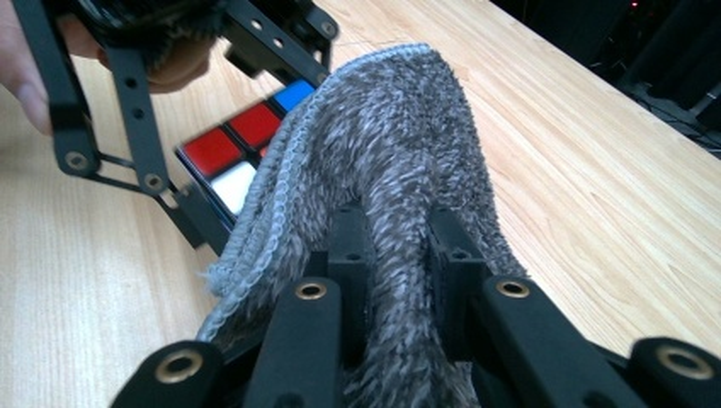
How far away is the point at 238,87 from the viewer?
33.4 cm

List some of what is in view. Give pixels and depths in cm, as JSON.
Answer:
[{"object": "cube", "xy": [233, 157], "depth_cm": 12.4}]

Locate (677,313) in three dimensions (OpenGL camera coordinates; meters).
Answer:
(0.216, -0.075, -0.249)

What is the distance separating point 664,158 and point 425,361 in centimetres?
41.3

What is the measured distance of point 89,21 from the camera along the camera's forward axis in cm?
11.7

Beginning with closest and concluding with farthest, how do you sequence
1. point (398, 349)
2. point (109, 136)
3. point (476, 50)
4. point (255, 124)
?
point (398, 349) → point (255, 124) → point (109, 136) → point (476, 50)

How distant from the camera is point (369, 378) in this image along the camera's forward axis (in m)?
0.074

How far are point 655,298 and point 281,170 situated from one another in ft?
0.940

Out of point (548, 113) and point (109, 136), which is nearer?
point (109, 136)

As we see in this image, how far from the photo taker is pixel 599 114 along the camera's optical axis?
1.303 ft

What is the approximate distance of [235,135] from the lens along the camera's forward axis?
0.129 metres

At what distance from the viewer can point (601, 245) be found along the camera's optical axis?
0.278 metres

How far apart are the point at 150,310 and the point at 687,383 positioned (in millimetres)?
220

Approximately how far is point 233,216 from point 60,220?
19.2 cm

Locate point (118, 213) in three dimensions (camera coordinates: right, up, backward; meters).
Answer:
(-0.154, -0.006, -0.234)

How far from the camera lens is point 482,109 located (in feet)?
1.206

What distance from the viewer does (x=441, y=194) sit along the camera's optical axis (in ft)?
0.355

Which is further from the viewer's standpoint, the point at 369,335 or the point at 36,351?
the point at 36,351
